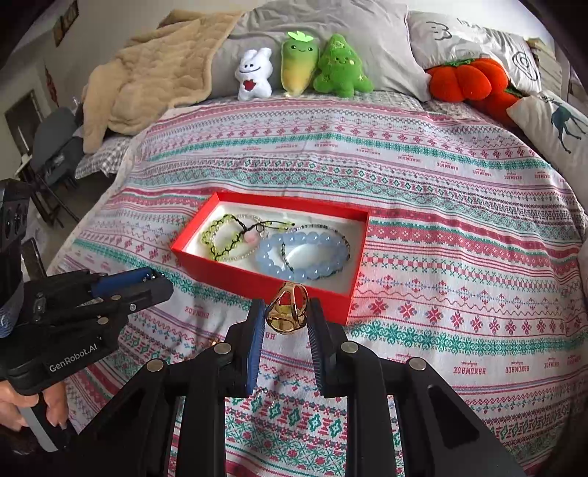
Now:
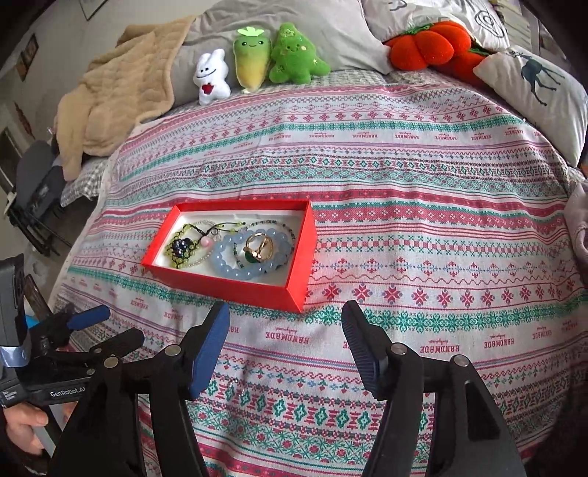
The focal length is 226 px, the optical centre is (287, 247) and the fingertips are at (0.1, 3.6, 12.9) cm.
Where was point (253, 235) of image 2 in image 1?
[304, 237]
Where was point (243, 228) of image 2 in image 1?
[293, 228]
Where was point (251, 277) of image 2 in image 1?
[305, 280]
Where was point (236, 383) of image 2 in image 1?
[264, 394]
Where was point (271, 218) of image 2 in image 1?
[323, 223]
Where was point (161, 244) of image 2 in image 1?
[195, 231]
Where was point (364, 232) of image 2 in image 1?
[409, 252]
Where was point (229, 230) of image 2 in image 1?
[278, 229]
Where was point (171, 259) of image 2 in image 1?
[208, 249]
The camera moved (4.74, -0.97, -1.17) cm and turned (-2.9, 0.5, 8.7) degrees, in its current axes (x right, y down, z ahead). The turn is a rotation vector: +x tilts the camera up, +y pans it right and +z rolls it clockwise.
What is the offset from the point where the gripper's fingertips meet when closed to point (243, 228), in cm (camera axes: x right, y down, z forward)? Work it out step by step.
In image 1: (293, 228)
Lens distortion: small
Without the rotation = (293, 228) rotated by (2.9, -0.5, -8.7) degrees = (287, 216)
Disparity in x = 287 - 243 = 44 px
Pixels from centre = 287 - 287 = 0 px
Depth = (focal length · move right - pixels from centre · move ahead) / disparity = (226 · 4.74 - 0 · (-1.17)) / 44 = (1071.24 - 0) / 44 = 1071.24 / 44 = 24.3 cm
Right of the camera ≈ -4.8 cm
Down from the camera ≈ -2.2 cm
From the fingertips = (right, down, depth) - fingertips = (-4.8, -2.2, 24.3) - (0.1, 3.6, 12.9) = (-4.9, -5.8, 11.4) cm
If I closed now, would that point be between the fingertips? no
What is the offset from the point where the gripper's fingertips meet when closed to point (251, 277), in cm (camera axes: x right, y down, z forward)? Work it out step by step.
In image 1: (305, 280)
Lens distortion: small
Without the rotation = (305, 280) rotated by (2.9, -0.5, -8.7) degrees = (307, 265)
Disparity in x = 307 - 251 = 56 px
Pixels from centre = 307 - 287 = 20 px
Depth = (focal length · move right - pixels from centre · move ahead) / disparity = (226 · 4.74 - 20 · (-1.17)) / 56 = (1071.24 - (-23.4)) / 56 = 1094.64 / 56 = 19.5 cm
Right of the camera = (x - centre x) · depth / focal length = (251 - 287) · 19.5 / 226 = -3.1 cm
Down from the camera = (y - centre y) · depth / focal length = (277 - 247) · 19.5 / 226 = 2.6 cm
From the fingertips = (right, down, depth) - fingertips = (-3.1, 2.6, 19.5) - (0.1, 3.6, 12.9) = (-3.2, -1.0, 6.6) cm
If I closed now, would that point be between the fingertips? no
